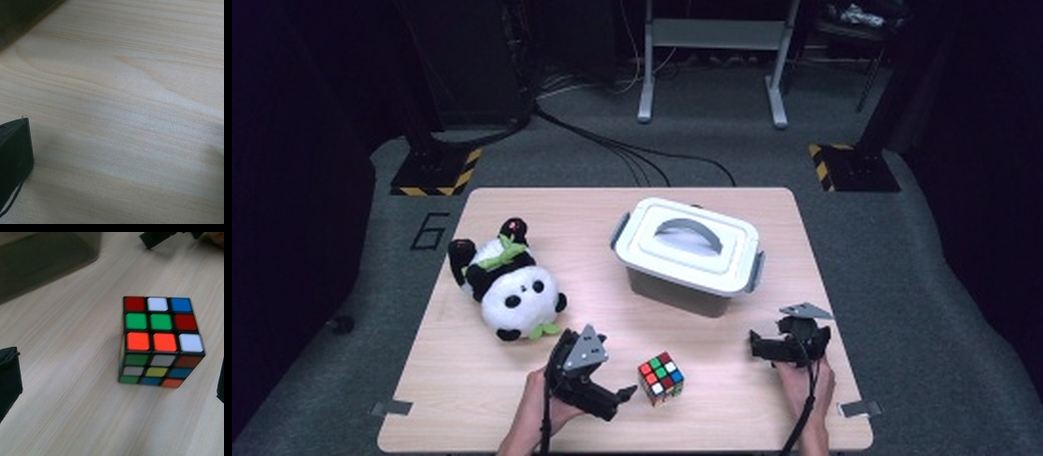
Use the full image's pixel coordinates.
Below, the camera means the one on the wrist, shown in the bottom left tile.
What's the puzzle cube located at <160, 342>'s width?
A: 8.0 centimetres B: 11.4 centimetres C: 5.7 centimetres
C
